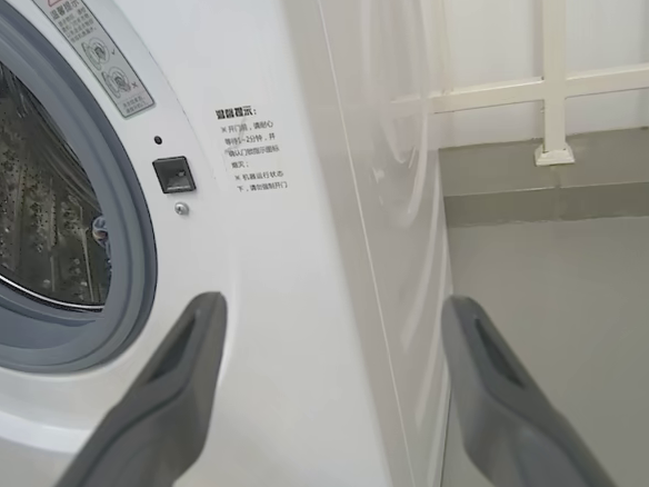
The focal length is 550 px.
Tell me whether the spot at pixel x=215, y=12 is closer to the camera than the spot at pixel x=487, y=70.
yes

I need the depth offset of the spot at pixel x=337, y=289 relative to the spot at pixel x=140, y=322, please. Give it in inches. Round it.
-4

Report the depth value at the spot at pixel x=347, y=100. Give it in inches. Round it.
12

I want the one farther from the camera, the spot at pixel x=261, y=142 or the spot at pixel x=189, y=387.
spot at pixel x=261, y=142

